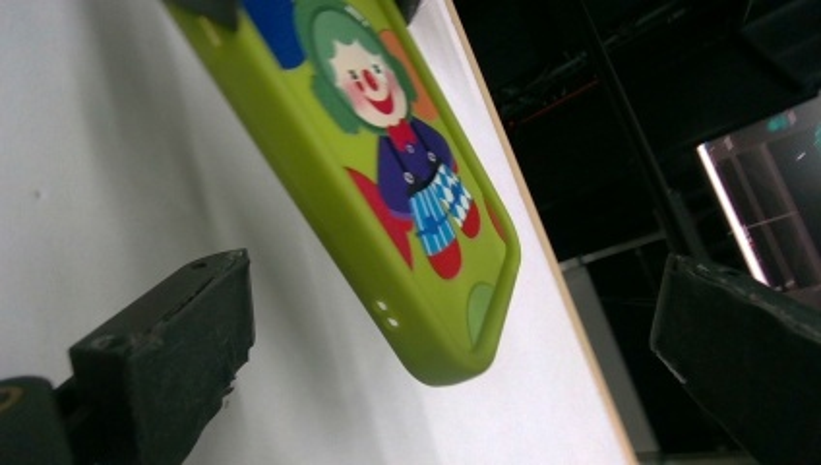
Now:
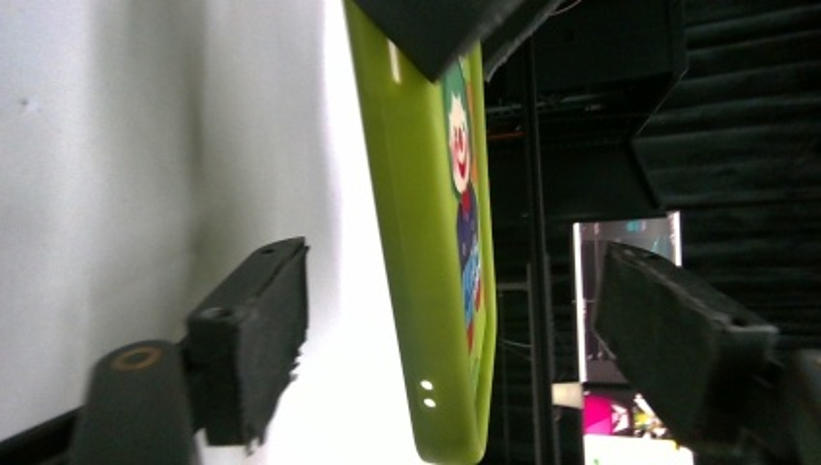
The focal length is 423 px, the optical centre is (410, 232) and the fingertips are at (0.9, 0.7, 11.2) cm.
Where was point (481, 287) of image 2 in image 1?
[479, 215]
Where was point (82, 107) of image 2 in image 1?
[85, 184]
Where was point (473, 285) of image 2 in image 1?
[449, 212]
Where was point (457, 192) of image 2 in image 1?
[374, 127]
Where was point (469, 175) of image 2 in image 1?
[408, 111]
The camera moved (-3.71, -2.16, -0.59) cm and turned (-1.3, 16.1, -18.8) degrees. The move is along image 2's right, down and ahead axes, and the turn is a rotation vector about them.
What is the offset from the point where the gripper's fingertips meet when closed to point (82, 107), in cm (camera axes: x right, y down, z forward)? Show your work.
Same point in image 1: (85, 184)
Lens distortion: small
Without the rotation = (85, 184) rotated by (1.3, -16.1, 18.8) degrees = (-113, -3)
Disparity in x = -113 - 82 = -195 px
Pixels from centre = -113 - 410 = -523 px
Depth = (focal length · move right - pixels from centre · move ahead) / disparity = (423 · (-3.71) - (-523) · (-0.59)) / (-195) = (-1569.33 - 308.57) / (-195) = -1877.9 / (-195) = 9.6 cm
Right of the camera = (x - centre x) · depth / focal length = (82 - 410) · 9.6 / 423 = -7.4 cm
Down from the camera = (y - centre y) · depth / focal length = (107 - 232) · 9.6 / 423 = -2.8 cm
From the fingertips = (right, down, depth) - fingertips = (-7.4, -2.8, 9.6) - (0.9, 0.7, 11.2) = (-8.3, -3.5, -1.6) cm
Between the fingers? no
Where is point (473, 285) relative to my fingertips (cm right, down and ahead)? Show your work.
Same point in image 1: (449, 212)
Lens distortion: small
Without the rotation = (449, 212) rotated by (1.3, -16.1, 18.8) degrees = (337, 196)
Disparity in x = 337 - 473 = -136 px
Pixels from centre = 337 - 410 = -73 px
Depth = (focal length · move right - pixels from centre · move ahead) / disparity = (423 · (-3.71) - (-73) · (-0.59)) / (-136) = (-1569.33 - 43.07) / (-136) = -1612.4 / (-136) = 11.9 cm
Right of the camera = (x - centre x) · depth / focal length = (473 - 410) · 11.9 / 423 = 1.8 cm
Down from the camera = (y - centre y) · depth / focal length = (285 - 232) · 11.9 / 423 = 1.5 cm
From the fingertips = (right, down, depth) - fingertips = (1.8, 1.5, 11.9) - (0.9, 0.7, 11.2) = (0.9, 0.8, 0.7) cm
Between the fingers? yes
